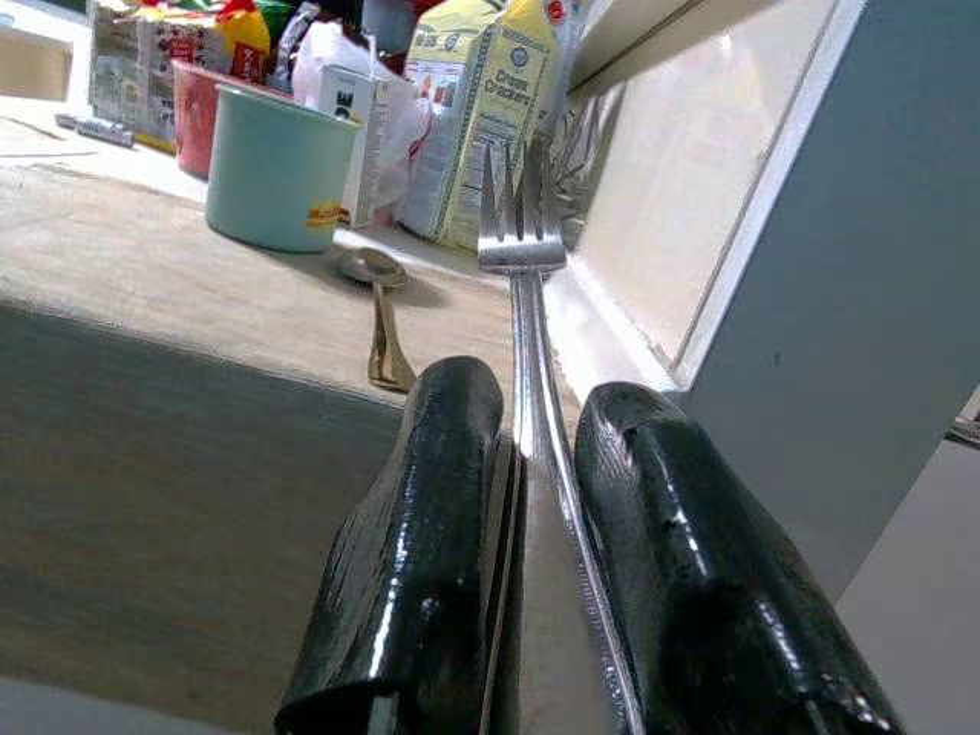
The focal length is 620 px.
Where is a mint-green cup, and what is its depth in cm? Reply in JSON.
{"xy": [280, 153], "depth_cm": 32.2}
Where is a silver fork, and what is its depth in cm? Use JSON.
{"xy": [545, 574], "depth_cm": 7.6}
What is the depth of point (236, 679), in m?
0.254
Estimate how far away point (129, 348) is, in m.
0.196
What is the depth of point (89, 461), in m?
0.213
